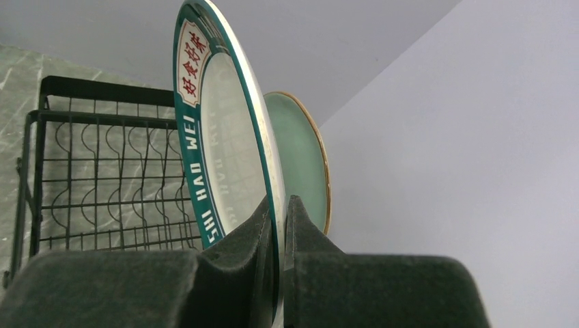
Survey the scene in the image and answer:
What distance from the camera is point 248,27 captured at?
543 mm

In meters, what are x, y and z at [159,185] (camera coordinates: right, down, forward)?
(-0.255, 0.043, 0.555)

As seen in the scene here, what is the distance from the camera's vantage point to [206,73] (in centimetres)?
21.1

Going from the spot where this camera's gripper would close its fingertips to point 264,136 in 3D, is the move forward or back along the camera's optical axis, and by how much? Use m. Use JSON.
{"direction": "back", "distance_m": 0.038}

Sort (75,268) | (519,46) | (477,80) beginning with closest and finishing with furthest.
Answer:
(75,268) → (519,46) → (477,80)

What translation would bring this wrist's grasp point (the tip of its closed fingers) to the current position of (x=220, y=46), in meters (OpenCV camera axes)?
(-0.037, -0.086, 0.023)

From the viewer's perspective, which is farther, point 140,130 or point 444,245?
point 140,130

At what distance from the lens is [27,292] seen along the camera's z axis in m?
0.031

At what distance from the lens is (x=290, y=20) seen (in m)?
0.537

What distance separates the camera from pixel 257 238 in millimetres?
87

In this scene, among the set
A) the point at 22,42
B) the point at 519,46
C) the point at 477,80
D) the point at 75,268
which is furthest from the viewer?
the point at 22,42

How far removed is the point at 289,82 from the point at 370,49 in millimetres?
187

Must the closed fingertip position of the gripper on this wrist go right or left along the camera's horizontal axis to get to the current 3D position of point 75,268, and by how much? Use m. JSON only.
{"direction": "left", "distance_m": 0.019}

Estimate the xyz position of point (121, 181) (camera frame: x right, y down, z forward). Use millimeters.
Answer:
(-307, 33, 522)

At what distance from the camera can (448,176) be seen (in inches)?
19.65

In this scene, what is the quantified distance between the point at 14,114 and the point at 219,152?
469mm

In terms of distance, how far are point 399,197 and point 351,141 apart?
0.644 feet

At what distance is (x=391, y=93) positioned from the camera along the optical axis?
0.634 meters

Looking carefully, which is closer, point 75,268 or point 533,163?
point 75,268

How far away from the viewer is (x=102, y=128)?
21.44 inches

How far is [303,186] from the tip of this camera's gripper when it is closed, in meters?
0.125

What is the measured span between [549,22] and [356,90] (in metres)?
0.370

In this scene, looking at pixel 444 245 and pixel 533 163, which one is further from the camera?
pixel 444 245

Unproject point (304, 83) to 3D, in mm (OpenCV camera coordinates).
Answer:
(22, -183, 683)

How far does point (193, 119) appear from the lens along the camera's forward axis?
252mm

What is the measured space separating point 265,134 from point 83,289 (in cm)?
8.5

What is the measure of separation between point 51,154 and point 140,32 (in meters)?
0.257
